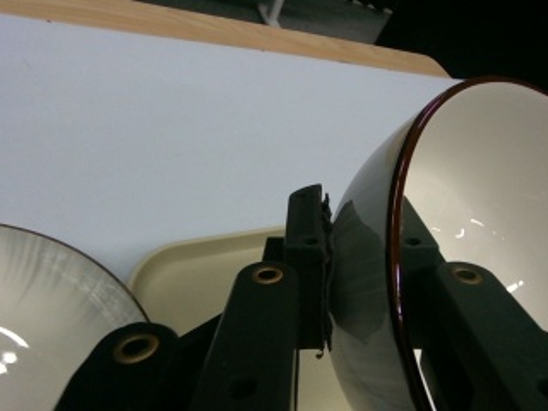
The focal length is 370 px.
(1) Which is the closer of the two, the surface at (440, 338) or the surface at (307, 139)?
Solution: The nearer to the camera, of the surface at (440, 338) and the surface at (307, 139), is the surface at (440, 338).
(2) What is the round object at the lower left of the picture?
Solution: A pale bowl with a dark rim
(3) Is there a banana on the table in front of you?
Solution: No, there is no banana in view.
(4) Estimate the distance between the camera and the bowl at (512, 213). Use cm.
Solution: The camera is separated from the bowl at (512, 213) by 16.4 centimeters.
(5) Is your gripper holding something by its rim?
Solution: Yes, your gripper has its fingers on either side of the rim.
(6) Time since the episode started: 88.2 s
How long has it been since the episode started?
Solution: 88.2 s
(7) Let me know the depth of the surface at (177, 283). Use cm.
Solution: The camera depth at the surface at (177, 283) is 22.0 centimeters.
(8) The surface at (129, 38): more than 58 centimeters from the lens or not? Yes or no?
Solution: No
